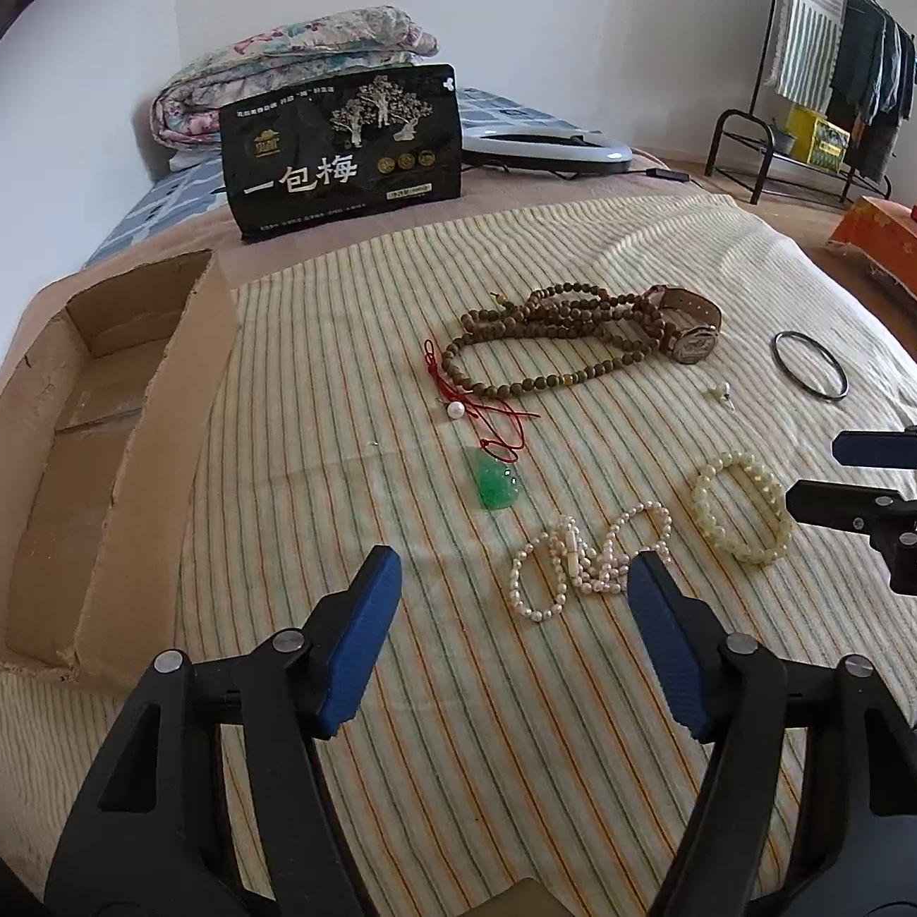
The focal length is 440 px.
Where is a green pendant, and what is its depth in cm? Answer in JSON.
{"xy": [498, 485], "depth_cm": 19.1}
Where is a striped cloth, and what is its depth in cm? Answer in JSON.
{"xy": [506, 750], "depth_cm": 12.8}
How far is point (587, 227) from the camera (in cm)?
35.3
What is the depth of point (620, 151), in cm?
46.2
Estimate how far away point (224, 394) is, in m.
0.219
